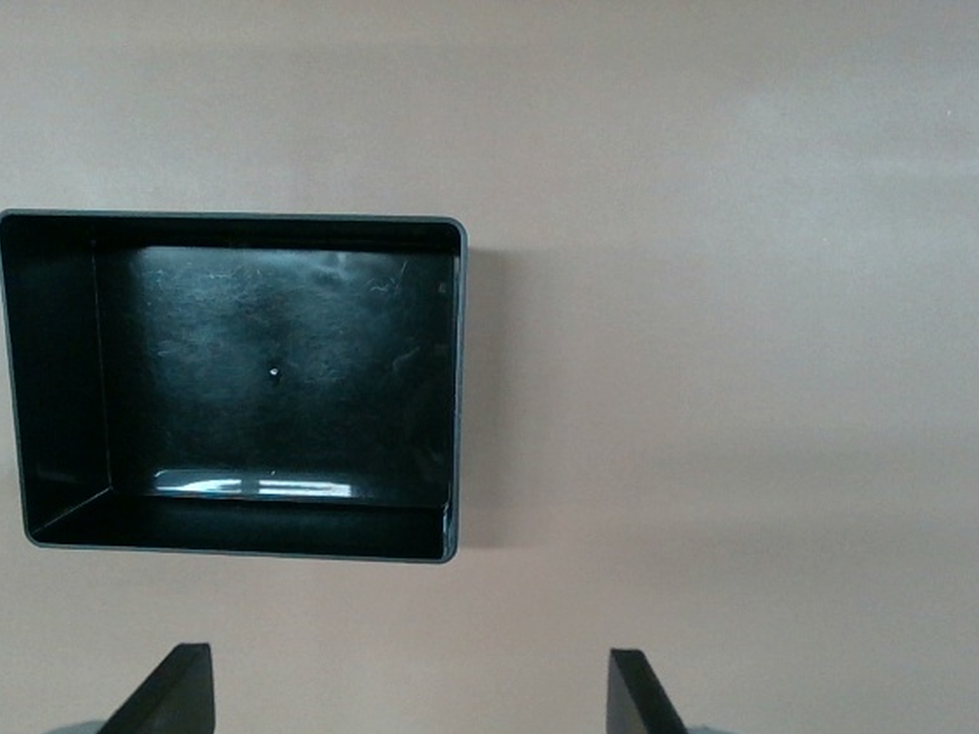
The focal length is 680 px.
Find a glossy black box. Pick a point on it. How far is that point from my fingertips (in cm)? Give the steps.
Where the fingertips would meet: pixel (417, 665), depth ≈ 16.4 cm
Glossy black box: pixel (239, 381), depth ≈ 56.3 cm
Ahead = object depth − fingertip depth = 56.3 − 16.4 = 39.9 cm
Right of the fingertips ≈ -17.6 cm
Down from the fingertips ≈ -9.2 cm
Total distance = √(ahead² + right² + down²) = √(39.9² + (-17.6)² + (-9.2)²) = 44.6 cm
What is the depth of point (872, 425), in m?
0.558
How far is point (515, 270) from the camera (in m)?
0.547
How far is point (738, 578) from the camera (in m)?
0.585
